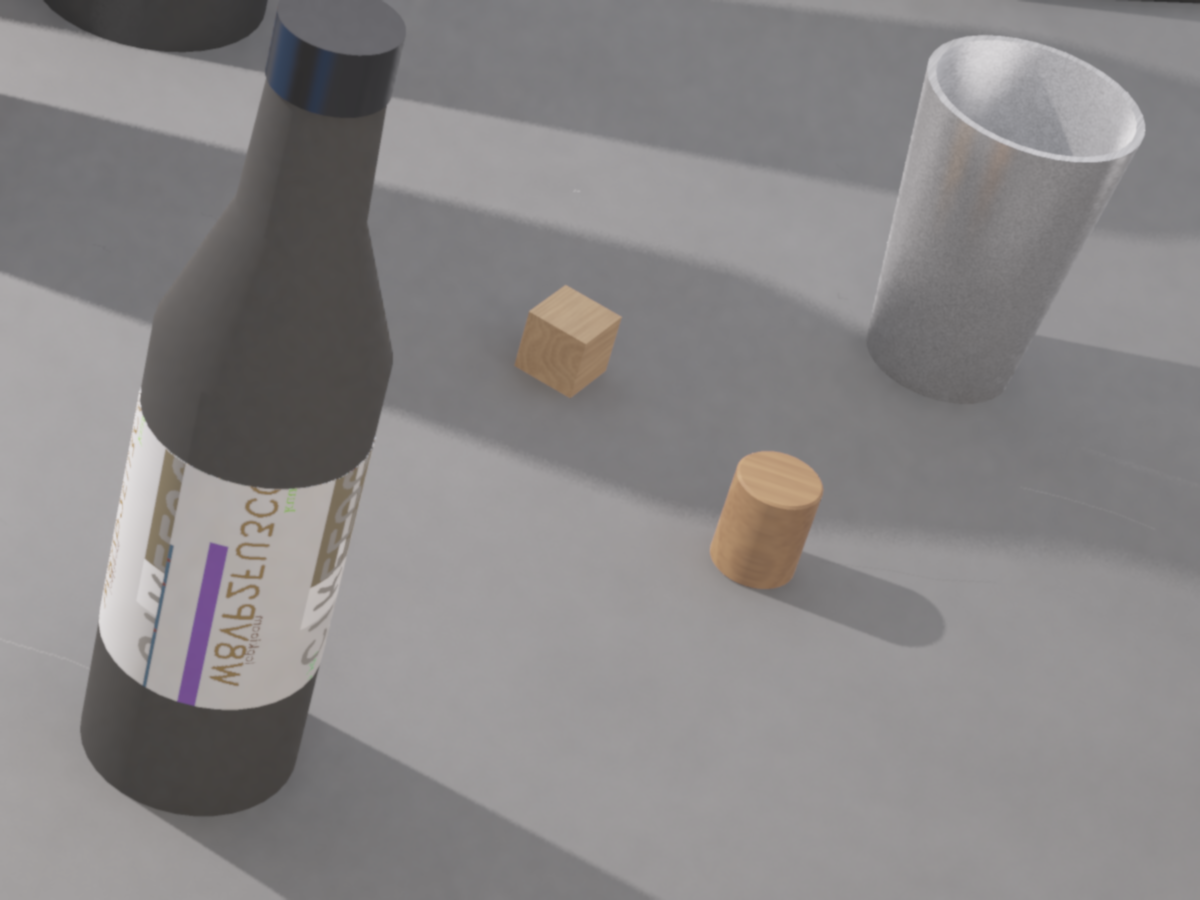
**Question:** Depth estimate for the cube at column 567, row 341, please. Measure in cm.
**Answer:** It's 98.6 centimetres away.

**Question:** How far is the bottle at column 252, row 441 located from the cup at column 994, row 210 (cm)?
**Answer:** Somewhere around 34.2 centimetres.

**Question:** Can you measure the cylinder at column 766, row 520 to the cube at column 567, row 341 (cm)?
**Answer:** Looks like 10.4 centimetres.

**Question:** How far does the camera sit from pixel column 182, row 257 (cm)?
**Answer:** It's 100.7 centimetres away.

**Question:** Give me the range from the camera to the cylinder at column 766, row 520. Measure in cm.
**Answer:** It's roughly 92.4 centimetres from the lens.

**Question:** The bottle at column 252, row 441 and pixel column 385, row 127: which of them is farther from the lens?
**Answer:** Pixel column 385, row 127 is further away.

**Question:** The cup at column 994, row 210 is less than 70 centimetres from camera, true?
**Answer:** No

